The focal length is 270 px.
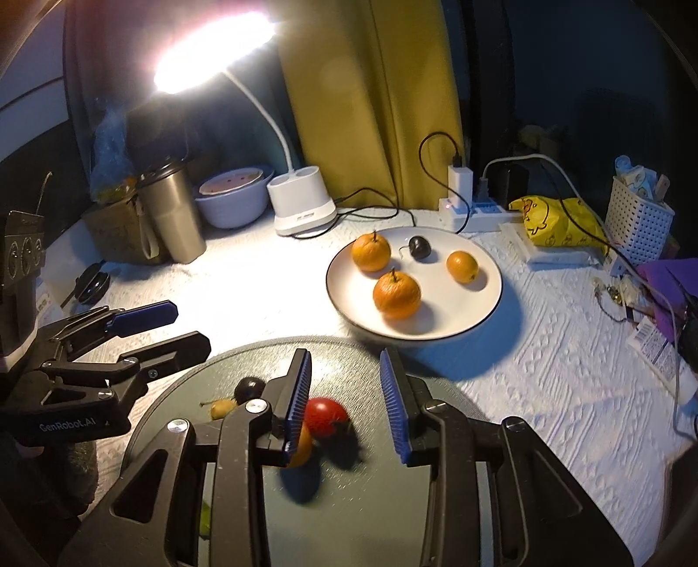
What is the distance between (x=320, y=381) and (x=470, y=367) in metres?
0.12

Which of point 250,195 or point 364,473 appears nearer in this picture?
point 364,473

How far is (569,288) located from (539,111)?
0.32 meters

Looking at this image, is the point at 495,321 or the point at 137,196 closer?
the point at 495,321

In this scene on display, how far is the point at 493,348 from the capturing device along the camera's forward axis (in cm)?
20.8

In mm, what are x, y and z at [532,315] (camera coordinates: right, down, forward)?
(189, 31, 224)

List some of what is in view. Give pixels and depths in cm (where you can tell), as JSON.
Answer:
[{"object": "red cherry tomato", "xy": [325, 416], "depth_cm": 15.6}, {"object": "round grey plate", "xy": [441, 392]}]

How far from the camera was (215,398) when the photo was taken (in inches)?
7.89

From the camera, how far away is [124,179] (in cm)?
32.6

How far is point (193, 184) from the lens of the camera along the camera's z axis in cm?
44.4

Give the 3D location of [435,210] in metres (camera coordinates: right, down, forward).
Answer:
(0.149, -0.124, 0.419)

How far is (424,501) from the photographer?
0.405ft

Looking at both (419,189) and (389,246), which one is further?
(419,189)

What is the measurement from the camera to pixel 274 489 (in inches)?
5.50

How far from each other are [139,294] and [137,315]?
0.804ft

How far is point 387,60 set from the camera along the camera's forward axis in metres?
0.27

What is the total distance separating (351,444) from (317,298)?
16.3 centimetres

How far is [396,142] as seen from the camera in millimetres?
367
